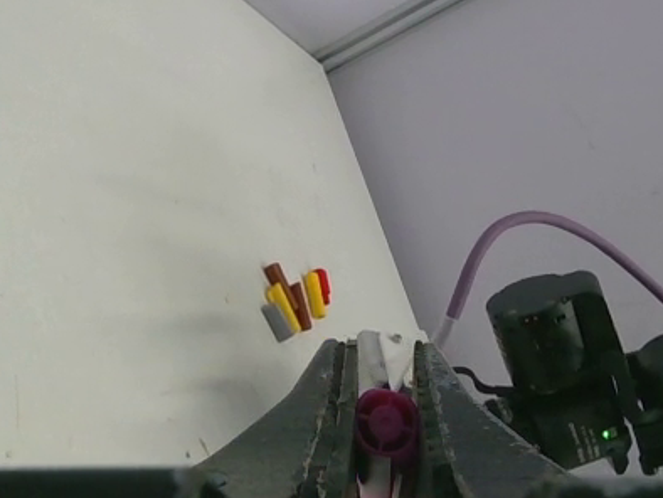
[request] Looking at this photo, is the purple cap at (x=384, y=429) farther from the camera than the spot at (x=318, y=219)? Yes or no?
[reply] No
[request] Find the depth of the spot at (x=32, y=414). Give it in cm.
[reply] 29.8
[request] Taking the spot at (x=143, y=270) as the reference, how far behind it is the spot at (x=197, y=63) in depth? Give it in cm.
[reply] 18.6
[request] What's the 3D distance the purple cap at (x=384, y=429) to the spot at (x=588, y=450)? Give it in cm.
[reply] 31.7
